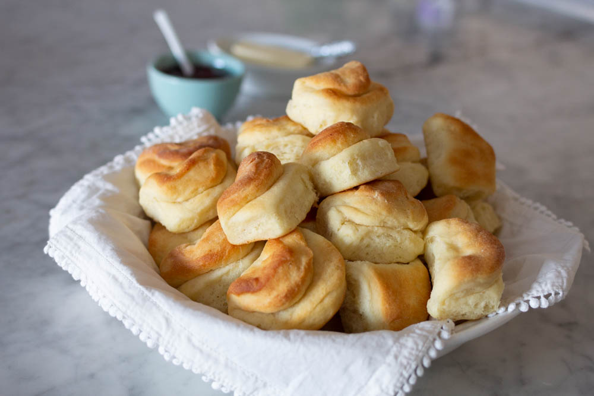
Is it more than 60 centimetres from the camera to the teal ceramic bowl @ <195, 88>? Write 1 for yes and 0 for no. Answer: 1
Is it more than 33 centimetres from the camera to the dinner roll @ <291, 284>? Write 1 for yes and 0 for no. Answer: 1
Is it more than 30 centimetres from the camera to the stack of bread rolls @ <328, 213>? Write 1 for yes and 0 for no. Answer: 1
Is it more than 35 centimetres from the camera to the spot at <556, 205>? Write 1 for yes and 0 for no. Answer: 1
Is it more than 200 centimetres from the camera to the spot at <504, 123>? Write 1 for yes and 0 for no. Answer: 0
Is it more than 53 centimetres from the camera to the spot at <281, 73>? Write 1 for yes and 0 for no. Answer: 1
